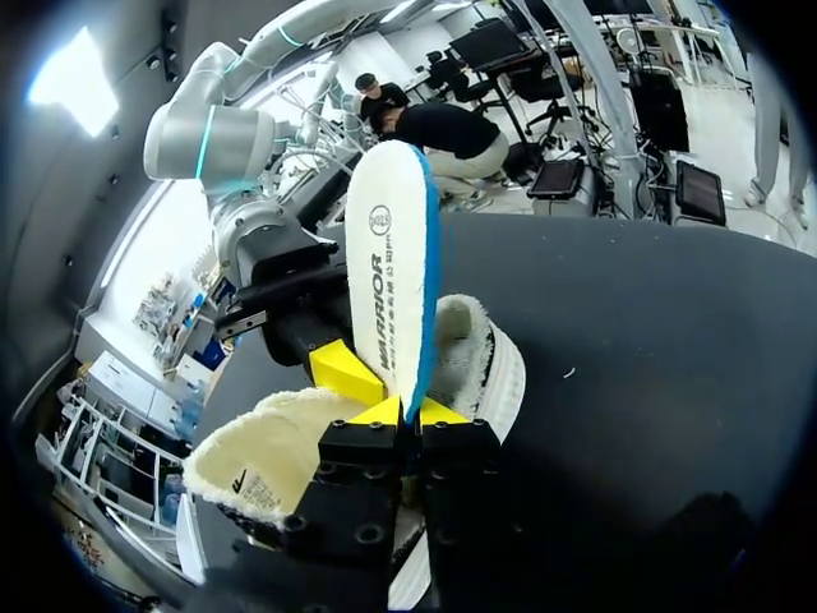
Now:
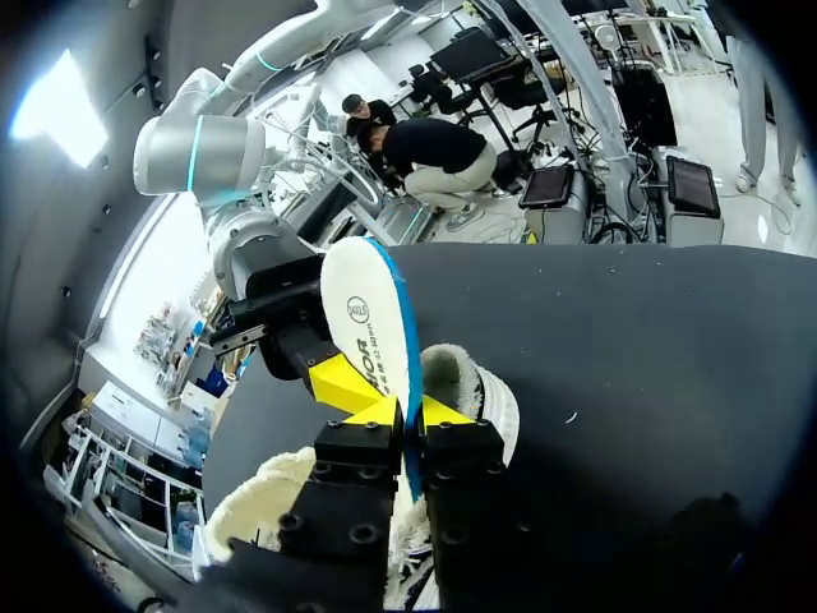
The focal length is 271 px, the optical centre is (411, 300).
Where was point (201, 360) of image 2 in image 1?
[199, 333]
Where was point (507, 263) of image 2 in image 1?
[516, 232]
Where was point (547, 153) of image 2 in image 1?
[558, 147]
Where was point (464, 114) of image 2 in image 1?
[479, 103]
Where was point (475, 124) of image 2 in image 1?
[490, 114]
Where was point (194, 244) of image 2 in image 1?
[199, 217]
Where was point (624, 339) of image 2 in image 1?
[628, 303]
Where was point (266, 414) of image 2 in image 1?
[264, 376]
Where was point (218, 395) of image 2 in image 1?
[214, 368]
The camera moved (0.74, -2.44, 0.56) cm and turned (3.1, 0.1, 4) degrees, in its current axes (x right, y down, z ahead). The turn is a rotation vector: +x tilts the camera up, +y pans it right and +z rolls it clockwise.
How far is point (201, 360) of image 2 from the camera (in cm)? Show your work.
Match in image 1: (199, 333)
Lens distortion: too large to triangulate
Estimated depth: about 328.4 cm
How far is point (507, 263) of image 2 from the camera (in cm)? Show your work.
Match in image 1: (516, 232)
Lens distortion: too large to triangulate
Estimated depth: about 22.6 cm
